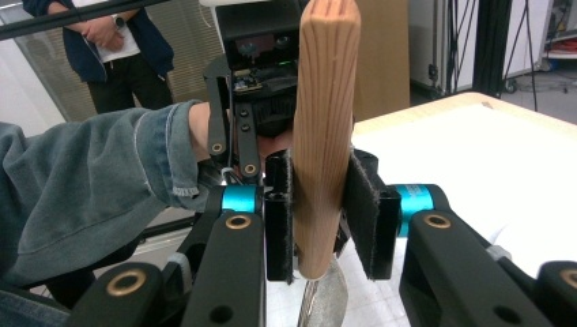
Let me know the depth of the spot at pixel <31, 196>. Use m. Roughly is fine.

0.31

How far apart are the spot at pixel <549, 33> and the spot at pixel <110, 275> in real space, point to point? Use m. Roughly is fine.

3.03

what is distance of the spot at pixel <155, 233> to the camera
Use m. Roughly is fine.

1.52

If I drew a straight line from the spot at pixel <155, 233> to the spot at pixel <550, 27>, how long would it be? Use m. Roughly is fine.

3.03

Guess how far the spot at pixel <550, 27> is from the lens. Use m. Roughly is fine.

2.18

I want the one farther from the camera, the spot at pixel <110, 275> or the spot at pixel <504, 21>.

spot at pixel <504, 21>

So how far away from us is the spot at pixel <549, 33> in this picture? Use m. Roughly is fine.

2.16

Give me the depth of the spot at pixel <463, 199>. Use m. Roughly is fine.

0.35

